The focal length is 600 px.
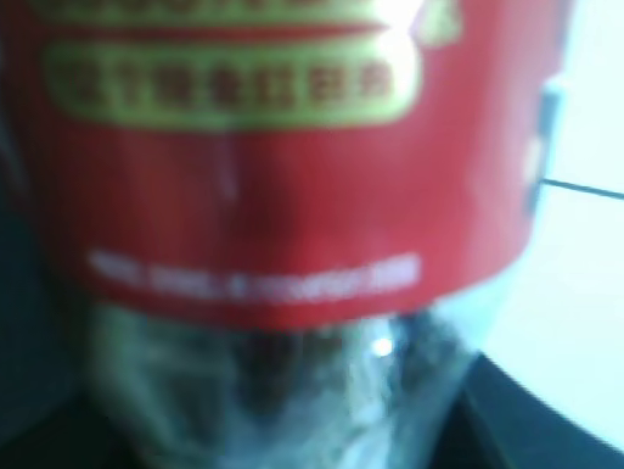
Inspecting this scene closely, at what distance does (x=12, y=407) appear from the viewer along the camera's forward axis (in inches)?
11.97

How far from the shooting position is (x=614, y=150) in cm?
31.8

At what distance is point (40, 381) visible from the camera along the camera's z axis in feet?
1.042

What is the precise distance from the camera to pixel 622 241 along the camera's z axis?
34.0 centimetres

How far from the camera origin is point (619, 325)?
1.190 ft

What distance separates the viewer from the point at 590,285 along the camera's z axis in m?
0.356

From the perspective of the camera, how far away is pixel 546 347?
1.248 feet

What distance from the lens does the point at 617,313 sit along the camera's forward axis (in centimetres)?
35.9

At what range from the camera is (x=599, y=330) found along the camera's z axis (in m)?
0.367
